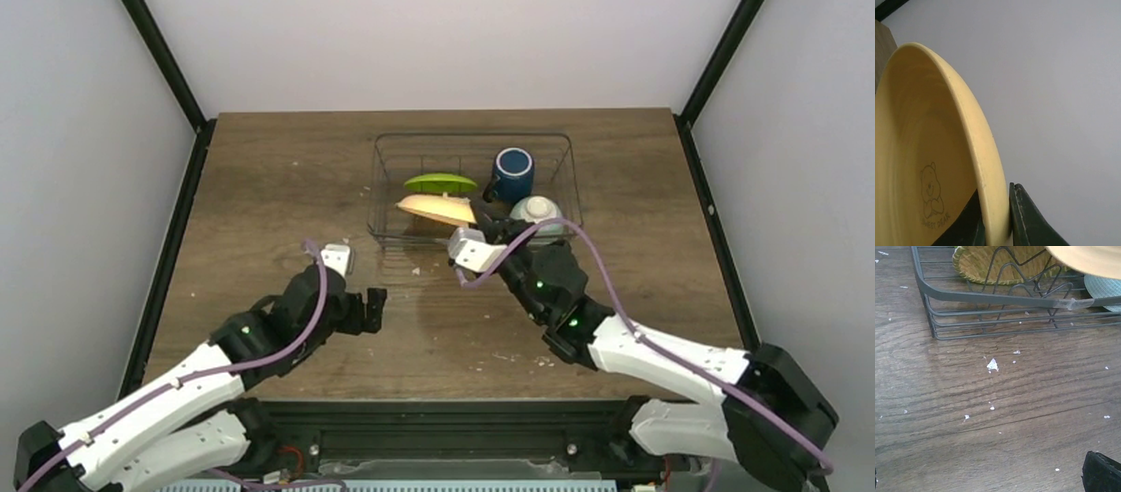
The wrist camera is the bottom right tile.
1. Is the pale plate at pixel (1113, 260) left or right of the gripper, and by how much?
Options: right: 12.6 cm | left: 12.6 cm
right: 12.6 cm
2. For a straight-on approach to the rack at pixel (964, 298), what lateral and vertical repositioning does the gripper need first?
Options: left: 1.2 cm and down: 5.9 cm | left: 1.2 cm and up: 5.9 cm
left: 1.2 cm and up: 5.9 cm
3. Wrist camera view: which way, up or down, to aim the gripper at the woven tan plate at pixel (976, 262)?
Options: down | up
up
